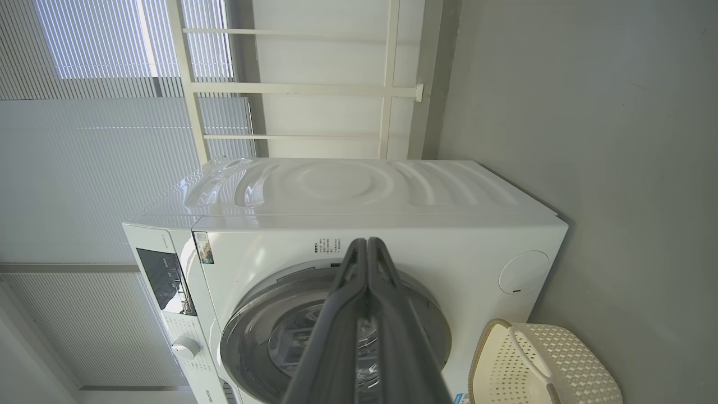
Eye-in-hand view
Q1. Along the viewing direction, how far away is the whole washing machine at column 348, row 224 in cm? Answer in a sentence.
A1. The whole washing machine at column 348, row 224 has a depth from the camera of 47.1 cm.

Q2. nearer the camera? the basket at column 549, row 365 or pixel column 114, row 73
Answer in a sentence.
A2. Between the basket at column 549, row 365 and pixel column 114, row 73, the one that comes first in depth is the basket at column 549, row 365.

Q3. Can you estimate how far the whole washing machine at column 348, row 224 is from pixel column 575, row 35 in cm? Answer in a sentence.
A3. From pixel column 575, row 35 to the whole washing machine at column 348, row 224 it is 56.0 cm.

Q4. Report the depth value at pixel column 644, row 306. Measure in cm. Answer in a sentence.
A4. Relative to the camera, pixel column 644, row 306 sits at a depth of 39.3 cm.

